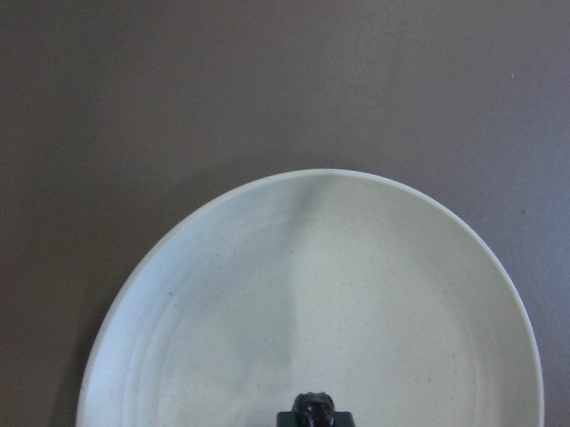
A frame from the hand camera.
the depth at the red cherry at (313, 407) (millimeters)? 146
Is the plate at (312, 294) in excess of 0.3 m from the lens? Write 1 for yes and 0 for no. 0
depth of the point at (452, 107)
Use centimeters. 23.0
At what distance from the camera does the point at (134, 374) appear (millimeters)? 167
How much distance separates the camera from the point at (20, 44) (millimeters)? 183
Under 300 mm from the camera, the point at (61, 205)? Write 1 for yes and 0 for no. 1
